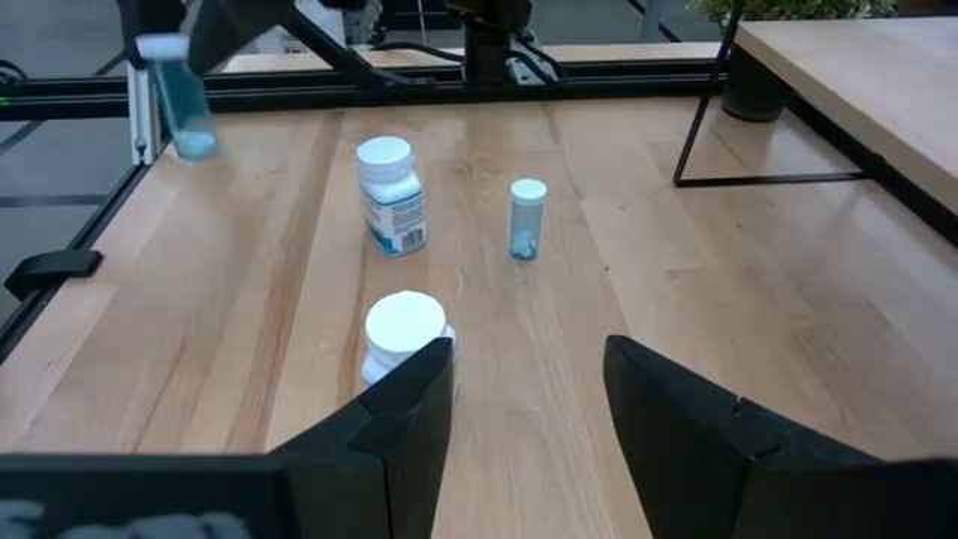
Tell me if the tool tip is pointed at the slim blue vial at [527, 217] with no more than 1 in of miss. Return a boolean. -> False
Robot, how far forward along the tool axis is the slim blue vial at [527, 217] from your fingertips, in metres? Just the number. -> 0.26
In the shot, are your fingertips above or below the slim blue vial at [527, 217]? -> Below
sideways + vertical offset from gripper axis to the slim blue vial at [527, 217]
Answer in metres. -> 0.02 right; 0.03 down
